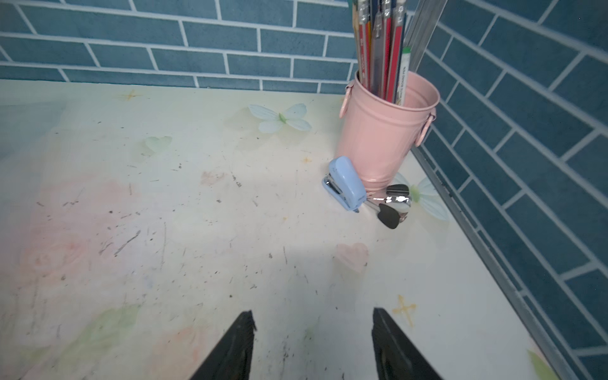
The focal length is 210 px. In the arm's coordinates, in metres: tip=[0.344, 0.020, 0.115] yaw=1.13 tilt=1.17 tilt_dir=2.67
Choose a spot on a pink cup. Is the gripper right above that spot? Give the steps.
Pink cup: at (385, 131)
Going straight down, the gripper lands at: (296, 353)
Gap right in the picture: about 0.085 m
Gap up in the picture: about 0.181 m
Picture right, in the arm's axes = (cos(yaw), sin(yaw)) = (cos(1.13), sin(1.13)) = (0.427, 0.904)
Picture up, in the arm's axes = (-sin(yaw), cos(yaw)) = (-0.904, 0.427)
Move = gap right * picture right + gap up * picture up = 0.085 * (0.427, 0.904) + 0.181 * (-0.904, 0.427) = (-0.127, 0.154) m
Target = tip + move = (0.344, 0.020) + (-0.127, 0.154) = (0.217, 0.174) m
Length of the move = sqrt((-0.127)^2 + 0.154^2) = 0.200 m
Lined up (within 0.02 m)? 0.200 >= 0.02, so no
